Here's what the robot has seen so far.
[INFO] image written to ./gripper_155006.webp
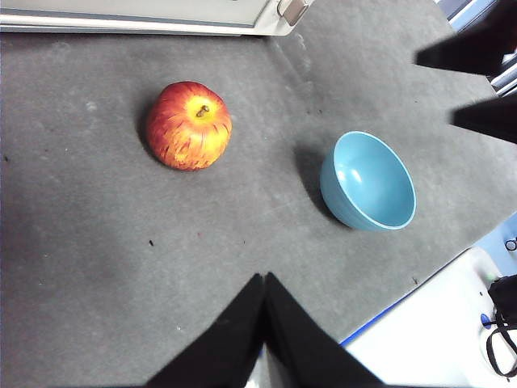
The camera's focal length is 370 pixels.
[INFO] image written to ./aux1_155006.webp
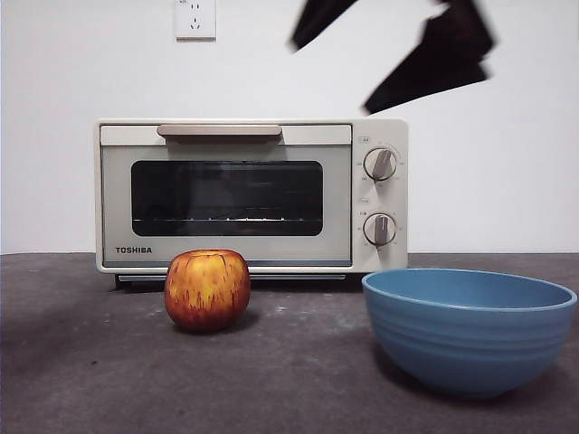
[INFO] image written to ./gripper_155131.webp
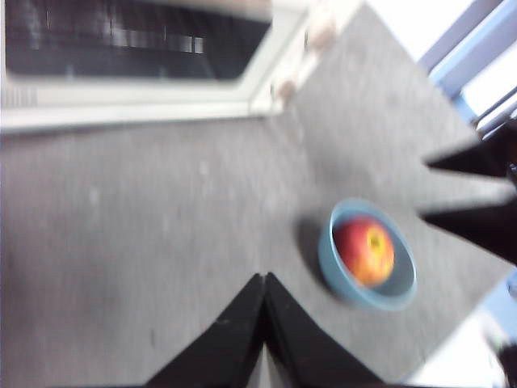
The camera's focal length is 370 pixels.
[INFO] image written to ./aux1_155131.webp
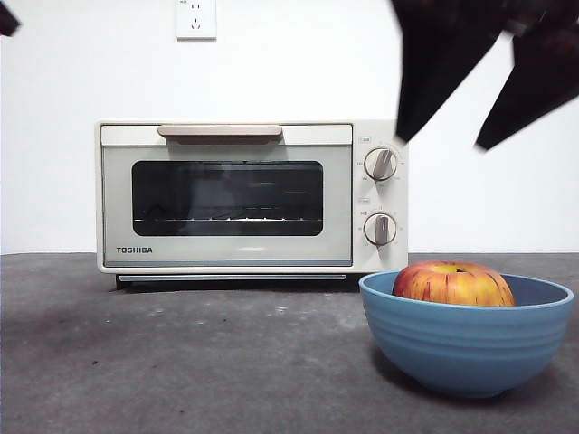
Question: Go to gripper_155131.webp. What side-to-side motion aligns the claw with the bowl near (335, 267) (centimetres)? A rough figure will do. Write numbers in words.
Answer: Seven centimetres right

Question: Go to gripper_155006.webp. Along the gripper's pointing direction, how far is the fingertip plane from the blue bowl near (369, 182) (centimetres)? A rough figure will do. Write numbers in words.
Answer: Thirty-four centimetres

